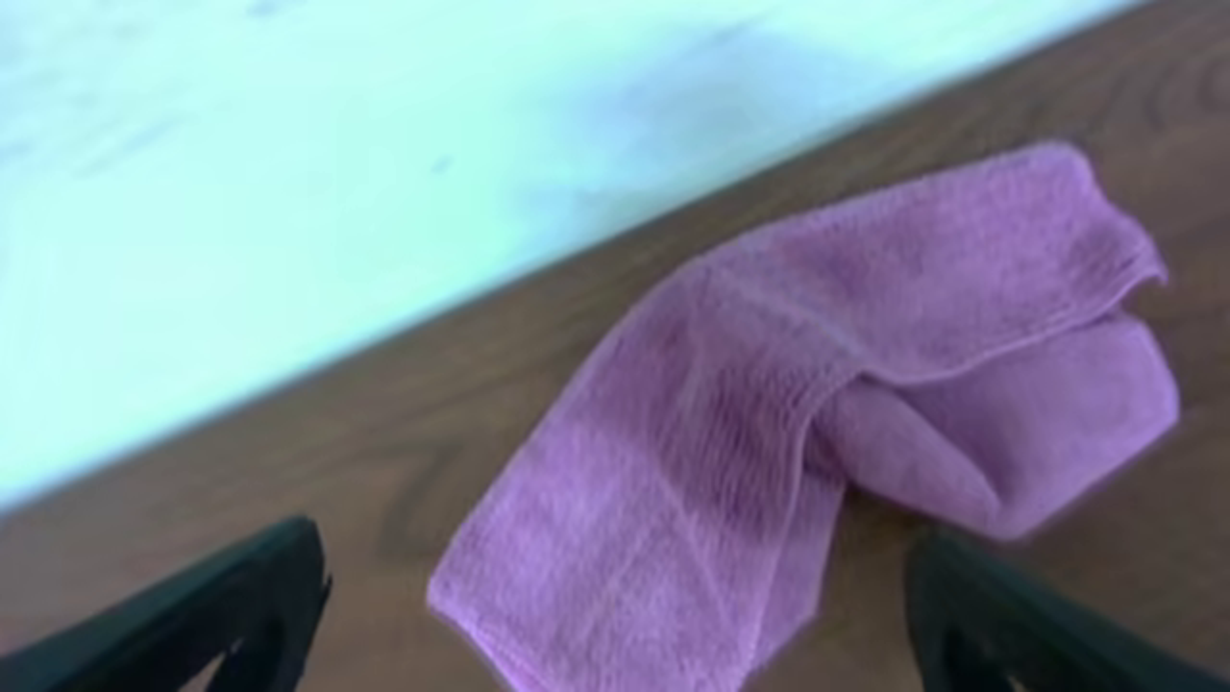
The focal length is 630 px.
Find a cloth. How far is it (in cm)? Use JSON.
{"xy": [894, 348], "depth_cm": 20.3}
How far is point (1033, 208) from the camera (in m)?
0.219
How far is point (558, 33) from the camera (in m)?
0.226
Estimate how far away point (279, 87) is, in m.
0.210
